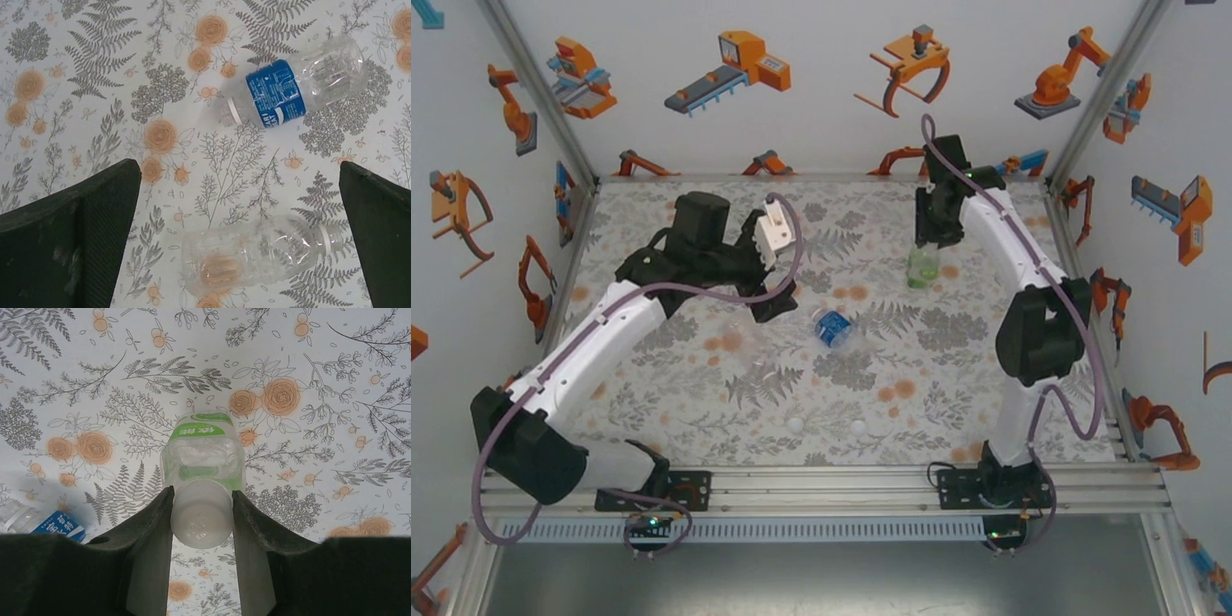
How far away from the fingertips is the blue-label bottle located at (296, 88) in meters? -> ~0.192m
